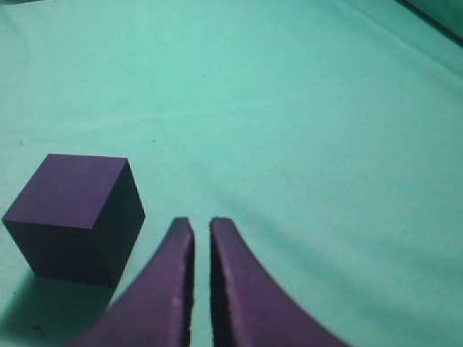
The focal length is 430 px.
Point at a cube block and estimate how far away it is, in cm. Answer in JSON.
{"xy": [75, 219], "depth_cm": 22.7}
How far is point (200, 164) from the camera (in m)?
0.335
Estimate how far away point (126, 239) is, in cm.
26.8
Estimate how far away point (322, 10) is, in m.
0.520
